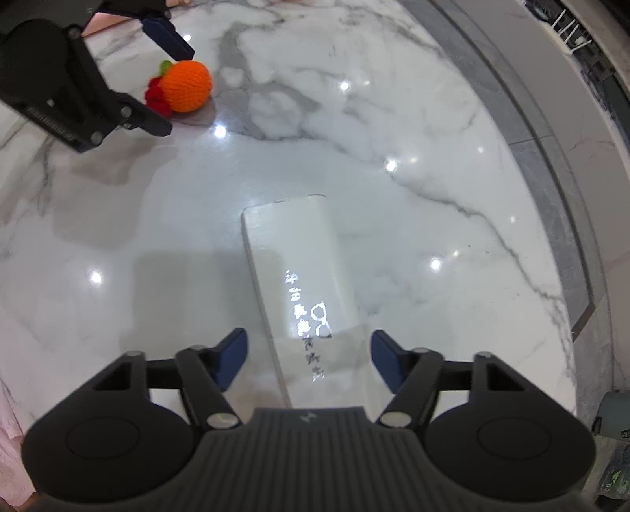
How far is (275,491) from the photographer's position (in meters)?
0.037

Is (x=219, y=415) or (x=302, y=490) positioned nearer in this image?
(x=302, y=490)

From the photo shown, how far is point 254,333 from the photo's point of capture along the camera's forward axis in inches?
7.19

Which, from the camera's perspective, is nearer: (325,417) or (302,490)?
(302,490)

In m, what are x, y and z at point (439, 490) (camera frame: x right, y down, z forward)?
(0.020, 0.037, 0.035)

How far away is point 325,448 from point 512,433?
0.133ft

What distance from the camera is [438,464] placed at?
4.2 cm

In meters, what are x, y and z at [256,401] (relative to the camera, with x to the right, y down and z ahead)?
(-0.042, 0.087, 0.177)

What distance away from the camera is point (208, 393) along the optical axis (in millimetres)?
67

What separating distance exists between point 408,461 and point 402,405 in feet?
0.069

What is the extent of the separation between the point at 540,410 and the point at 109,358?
0.780 ft

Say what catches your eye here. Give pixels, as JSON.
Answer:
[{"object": "ball", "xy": [187, 86]}, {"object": "long white glasses box", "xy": [303, 291]}]

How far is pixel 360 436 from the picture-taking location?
51 mm

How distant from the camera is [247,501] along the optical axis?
0.113 feet

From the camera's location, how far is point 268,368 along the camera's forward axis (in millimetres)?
181

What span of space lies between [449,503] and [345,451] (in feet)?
0.074

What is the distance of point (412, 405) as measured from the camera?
0.208 ft
